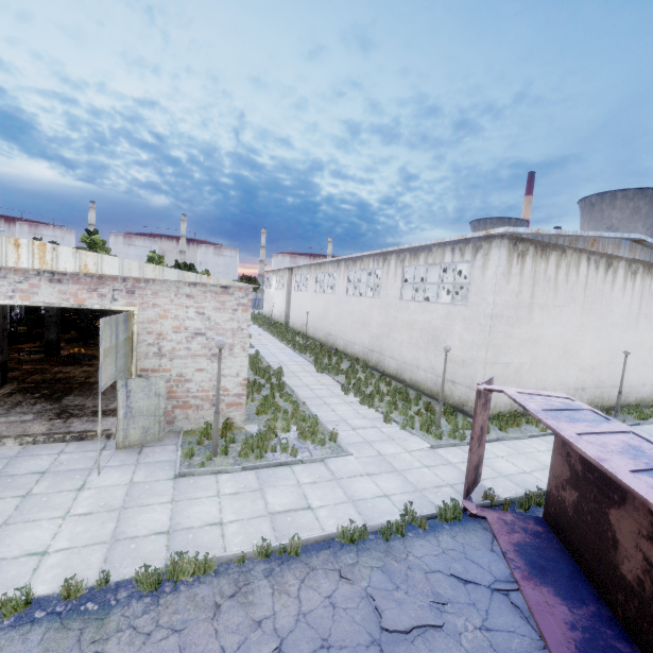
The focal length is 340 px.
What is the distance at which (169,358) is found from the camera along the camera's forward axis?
11084mm

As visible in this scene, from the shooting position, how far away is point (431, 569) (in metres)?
6.36

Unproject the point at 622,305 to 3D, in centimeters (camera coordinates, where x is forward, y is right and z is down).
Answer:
(1721, 1517, -108)

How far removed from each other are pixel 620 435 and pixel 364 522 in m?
4.81

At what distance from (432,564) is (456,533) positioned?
1.22 m

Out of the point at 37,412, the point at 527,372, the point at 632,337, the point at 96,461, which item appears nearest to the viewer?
the point at 96,461

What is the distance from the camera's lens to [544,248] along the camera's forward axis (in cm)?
1479

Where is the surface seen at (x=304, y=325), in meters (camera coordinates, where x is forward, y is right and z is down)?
(38.41, -2.49, -0.10)

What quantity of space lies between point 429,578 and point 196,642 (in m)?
3.94

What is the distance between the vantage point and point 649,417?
17144 millimetres

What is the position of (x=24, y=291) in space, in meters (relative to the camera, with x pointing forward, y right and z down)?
(9.57, -8.40, -0.97)

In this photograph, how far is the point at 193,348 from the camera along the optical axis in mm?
11310

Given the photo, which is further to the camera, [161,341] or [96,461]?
[161,341]

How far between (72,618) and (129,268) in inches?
323

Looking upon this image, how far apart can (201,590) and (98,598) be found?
1537mm

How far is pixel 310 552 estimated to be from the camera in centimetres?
656

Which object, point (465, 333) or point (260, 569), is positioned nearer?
point (260, 569)

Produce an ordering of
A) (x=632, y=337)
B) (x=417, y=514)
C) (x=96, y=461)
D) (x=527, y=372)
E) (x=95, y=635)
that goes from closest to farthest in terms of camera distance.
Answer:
(x=95, y=635), (x=417, y=514), (x=96, y=461), (x=527, y=372), (x=632, y=337)

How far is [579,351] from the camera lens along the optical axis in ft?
53.9

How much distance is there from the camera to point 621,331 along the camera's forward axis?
57.2ft

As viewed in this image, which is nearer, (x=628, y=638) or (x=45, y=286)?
(x=628, y=638)

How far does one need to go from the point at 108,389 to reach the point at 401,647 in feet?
47.9

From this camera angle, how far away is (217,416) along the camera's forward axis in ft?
32.1
